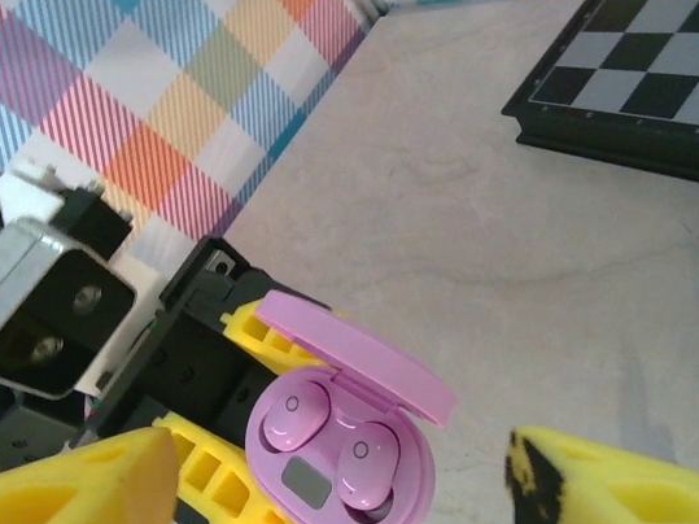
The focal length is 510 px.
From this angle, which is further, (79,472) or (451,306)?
(451,306)

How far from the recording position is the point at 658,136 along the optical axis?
365 mm

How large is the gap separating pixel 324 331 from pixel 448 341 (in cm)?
31.6

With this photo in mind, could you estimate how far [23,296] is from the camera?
12.7 cm

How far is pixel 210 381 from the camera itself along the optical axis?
0.656 ft

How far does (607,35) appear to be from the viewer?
436 mm

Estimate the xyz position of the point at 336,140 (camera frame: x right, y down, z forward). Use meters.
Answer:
(-0.017, -0.159, 0.667)

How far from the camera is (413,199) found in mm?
528

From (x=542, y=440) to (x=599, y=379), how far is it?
29.4cm

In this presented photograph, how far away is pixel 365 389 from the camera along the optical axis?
14.4 centimetres

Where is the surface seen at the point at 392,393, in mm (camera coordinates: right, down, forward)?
(10, 30, 115)

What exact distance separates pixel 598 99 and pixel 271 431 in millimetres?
385

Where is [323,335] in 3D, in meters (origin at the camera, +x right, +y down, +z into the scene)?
(-0.006, 0.017, 0.117)

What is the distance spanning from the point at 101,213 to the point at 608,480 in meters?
0.15

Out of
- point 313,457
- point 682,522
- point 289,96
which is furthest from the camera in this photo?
point 289,96

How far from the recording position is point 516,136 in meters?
0.49

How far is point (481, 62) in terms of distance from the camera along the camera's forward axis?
58.2 centimetres

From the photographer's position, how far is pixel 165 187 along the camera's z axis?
0.70 meters

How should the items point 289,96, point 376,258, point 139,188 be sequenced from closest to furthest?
1. point 376,258
2. point 139,188
3. point 289,96

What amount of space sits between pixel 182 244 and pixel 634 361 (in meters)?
0.59

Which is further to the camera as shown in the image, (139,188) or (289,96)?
(289,96)

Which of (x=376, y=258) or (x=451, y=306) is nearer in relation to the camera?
(x=451, y=306)

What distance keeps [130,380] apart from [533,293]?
1.025ft
